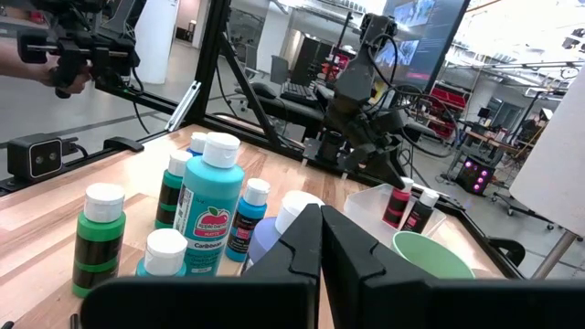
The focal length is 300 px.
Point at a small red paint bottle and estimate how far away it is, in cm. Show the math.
Position in the image: (400, 195)
Endpoints: (390, 224), (407, 177)
Span in the image = √((407 - 390)² + (224 - 177)²) = 50 px
Actual span ≈ 9.1 cm
Depth = focal length × actual span / span in the image = 300 × 9.1 / 50 = 54.6 cm
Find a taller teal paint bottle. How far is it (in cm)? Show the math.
Position in the image: (214, 175)
Endpoints: (179, 198), (234, 210)
Span in the image = √((234 - 179)² + (210 - 198)²) = 56 px
Actual span ≈ 4.6 cm
Depth = focal length × actual span / span in the image = 300 × 4.6 / 56 = 24.6 cm
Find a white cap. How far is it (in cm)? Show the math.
Position in the image: (104, 195)
Endpoints: (101, 222), (106, 184)
Span in the image = √((106 - 101)² + (222 - 184)²) = 38 px
Actual span ≈ 3.1 cm
Depth = focal length × actual span / span in the image = 300 × 3.1 / 38 = 24.5 cm
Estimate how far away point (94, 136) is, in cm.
225.4
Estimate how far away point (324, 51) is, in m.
3.77
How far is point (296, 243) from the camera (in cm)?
7.3
